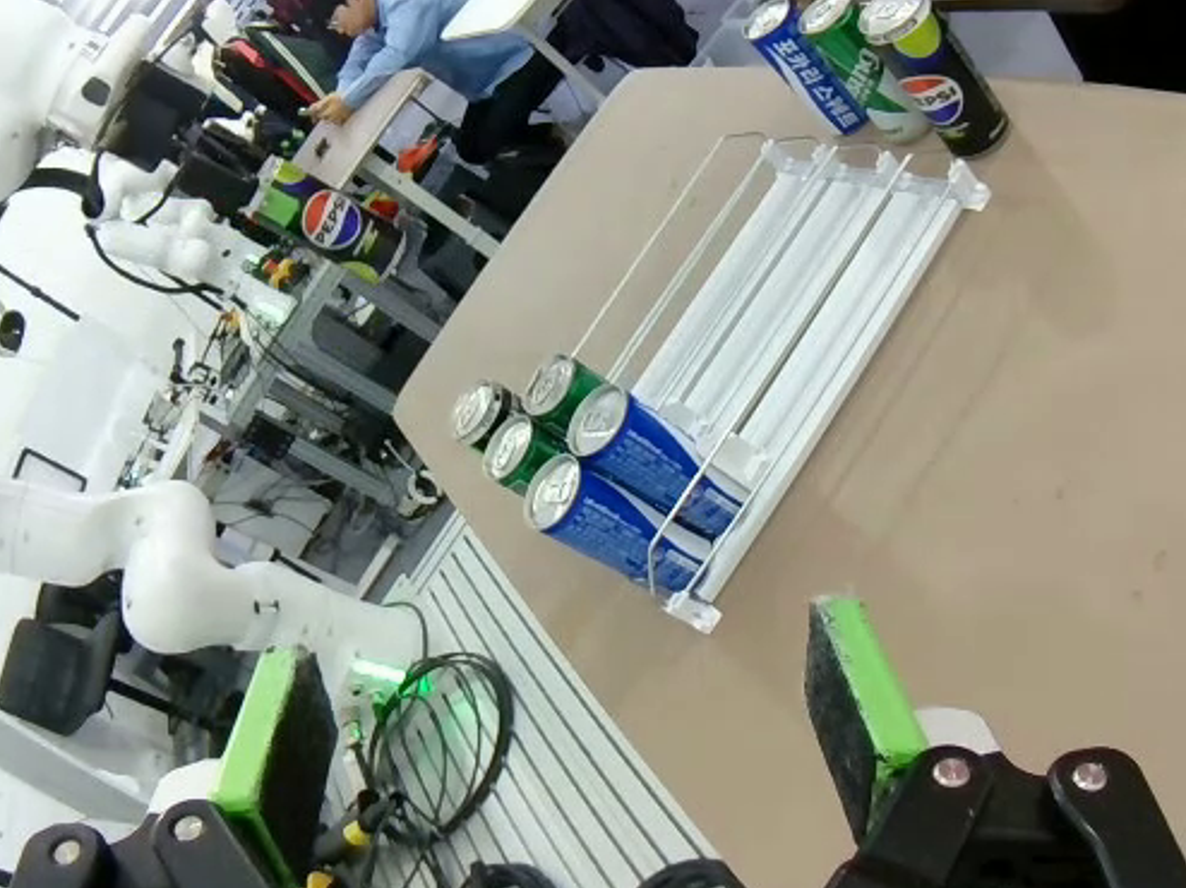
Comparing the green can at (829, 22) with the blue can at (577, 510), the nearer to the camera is the blue can.
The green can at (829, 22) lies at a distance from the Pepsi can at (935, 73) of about 4.3 in.
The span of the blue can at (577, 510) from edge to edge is 1.8 in.
